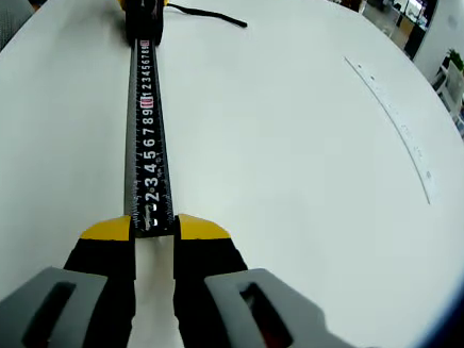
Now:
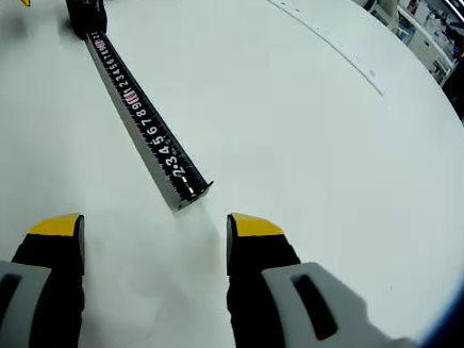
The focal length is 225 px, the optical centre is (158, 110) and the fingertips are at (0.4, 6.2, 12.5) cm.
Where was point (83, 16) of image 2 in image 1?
[137, 20]
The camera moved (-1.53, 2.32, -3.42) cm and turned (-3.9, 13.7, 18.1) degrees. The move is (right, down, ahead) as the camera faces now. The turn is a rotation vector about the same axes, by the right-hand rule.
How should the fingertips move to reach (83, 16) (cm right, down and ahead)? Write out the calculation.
In image 1: (137, 20)
Lens distortion: too large to triangulate
Estimated depth ~ 25.6 cm
Right of the camera ~ -9.5 cm
Down from the camera ~ -11.9 cm
From the fingertips = (right, down, depth) - fingertips = (-9.5, -11.9, 25.6) - (0.4, 6.2, 12.5) = (-9.9, -18.1, 13.1) cm
Would closing now pinch that exact spot? no
